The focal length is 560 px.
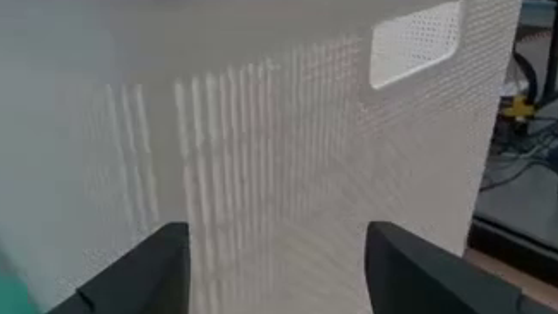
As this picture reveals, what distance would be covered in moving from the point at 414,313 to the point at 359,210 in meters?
0.159

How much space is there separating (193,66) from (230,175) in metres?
0.040

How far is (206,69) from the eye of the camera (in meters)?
0.152

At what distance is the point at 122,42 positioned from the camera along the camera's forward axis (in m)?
0.139

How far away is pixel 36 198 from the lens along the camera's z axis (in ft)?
0.674

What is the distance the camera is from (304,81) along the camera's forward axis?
18.5cm

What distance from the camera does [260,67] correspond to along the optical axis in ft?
0.546

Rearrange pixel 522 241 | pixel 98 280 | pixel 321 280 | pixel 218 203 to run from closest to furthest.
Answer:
pixel 98 280
pixel 218 203
pixel 321 280
pixel 522 241

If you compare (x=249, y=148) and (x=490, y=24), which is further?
(x=490, y=24)

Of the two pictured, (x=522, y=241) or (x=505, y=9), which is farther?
(x=522, y=241)

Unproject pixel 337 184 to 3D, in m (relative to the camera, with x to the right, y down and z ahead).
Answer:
(0.022, 0.011, 0.222)

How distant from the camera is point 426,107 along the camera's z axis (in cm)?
25.9

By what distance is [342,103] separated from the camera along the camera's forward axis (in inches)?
8.05

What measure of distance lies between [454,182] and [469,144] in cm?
2.2

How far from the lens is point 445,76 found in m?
0.263

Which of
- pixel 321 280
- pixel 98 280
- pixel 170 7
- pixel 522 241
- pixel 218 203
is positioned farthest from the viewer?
pixel 522 241

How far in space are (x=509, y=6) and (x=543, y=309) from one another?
252 millimetres

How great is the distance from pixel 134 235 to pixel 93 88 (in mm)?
47

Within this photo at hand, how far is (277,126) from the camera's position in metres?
0.182

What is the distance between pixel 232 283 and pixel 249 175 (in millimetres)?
40

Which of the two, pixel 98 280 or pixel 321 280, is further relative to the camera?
pixel 321 280

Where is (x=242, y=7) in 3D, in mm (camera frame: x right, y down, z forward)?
(-10, -41, 152)

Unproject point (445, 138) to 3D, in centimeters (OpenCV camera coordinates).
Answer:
(8.2, -1.0, 28.7)
